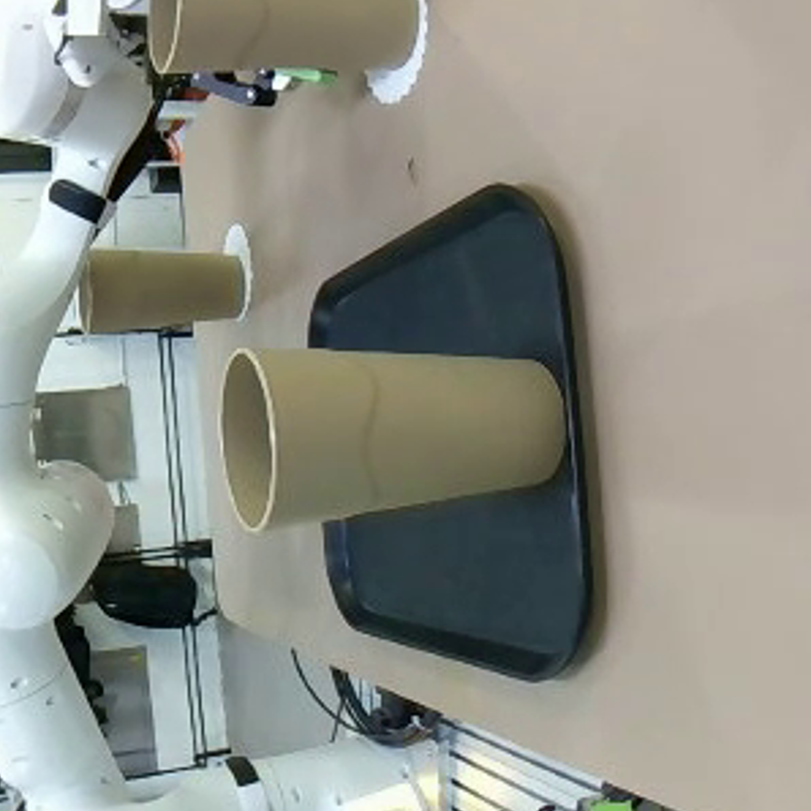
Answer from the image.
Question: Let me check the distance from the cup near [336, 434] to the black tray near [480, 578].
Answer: 19.3 cm

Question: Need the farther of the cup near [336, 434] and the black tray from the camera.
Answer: The black tray

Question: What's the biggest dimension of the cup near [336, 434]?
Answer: 17.3 cm

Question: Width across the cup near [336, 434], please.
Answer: 7.1 cm

